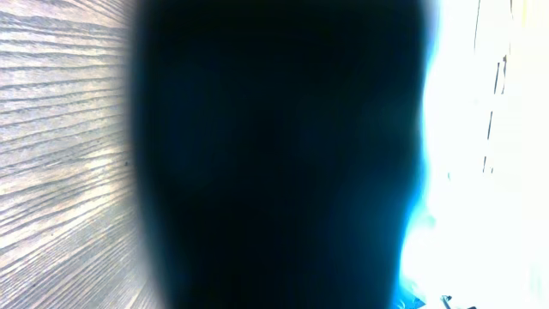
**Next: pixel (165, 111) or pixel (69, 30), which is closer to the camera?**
pixel (69, 30)

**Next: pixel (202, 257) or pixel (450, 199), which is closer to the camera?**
pixel (202, 257)

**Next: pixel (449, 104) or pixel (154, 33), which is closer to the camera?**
pixel (154, 33)

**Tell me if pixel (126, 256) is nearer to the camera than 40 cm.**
yes

